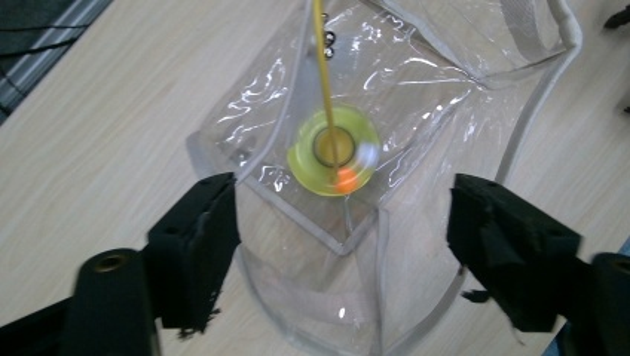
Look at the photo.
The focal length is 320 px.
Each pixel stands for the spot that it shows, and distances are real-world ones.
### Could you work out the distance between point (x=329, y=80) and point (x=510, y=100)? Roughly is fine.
approx 20 cm

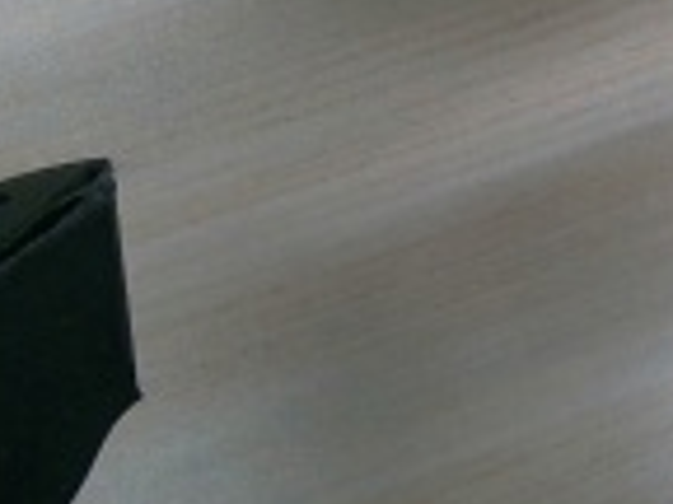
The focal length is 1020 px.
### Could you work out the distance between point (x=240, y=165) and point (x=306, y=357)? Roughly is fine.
approx 3 cm

